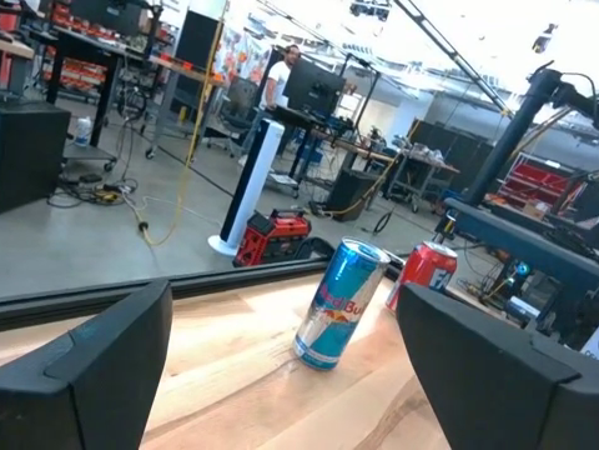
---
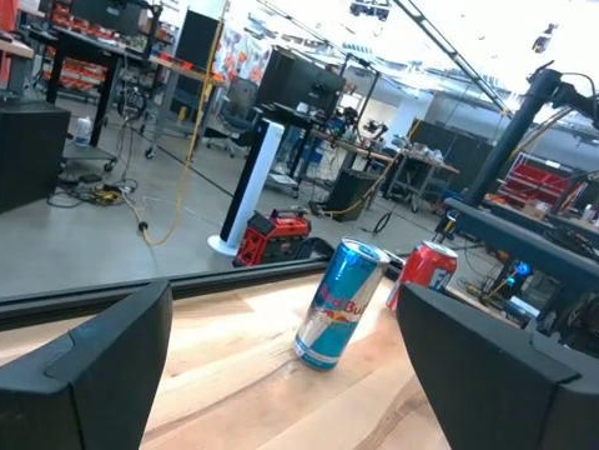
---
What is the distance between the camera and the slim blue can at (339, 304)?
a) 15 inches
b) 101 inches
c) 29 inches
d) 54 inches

a) 15 inches

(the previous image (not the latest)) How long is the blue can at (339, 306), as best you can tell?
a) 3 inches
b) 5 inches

b) 5 inches

